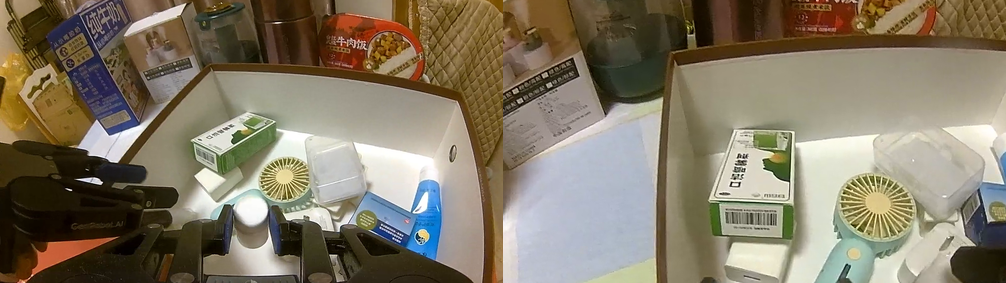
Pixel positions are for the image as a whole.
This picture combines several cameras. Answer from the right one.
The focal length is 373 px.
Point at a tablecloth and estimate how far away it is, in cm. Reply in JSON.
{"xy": [563, 227], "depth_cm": 30.0}
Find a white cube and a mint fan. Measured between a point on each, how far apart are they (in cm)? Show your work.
White cube: at (754, 270), depth ≈ 25.2 cm
Mint fan: at (863, 227), depth ≈ 26.5 cm
Offset across the image ≈ 8.2 cm
Depth offset = 26.5 − 25.2 = 1.3 cm
Total distance = √(offset across the image² + depth offset²) = √(8.2² + 1.3²) = 8.3 cm
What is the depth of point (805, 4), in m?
0.423
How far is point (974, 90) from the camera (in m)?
0.334
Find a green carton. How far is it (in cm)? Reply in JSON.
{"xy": [754, 183], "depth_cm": 25.6}
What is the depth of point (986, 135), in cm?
37.0
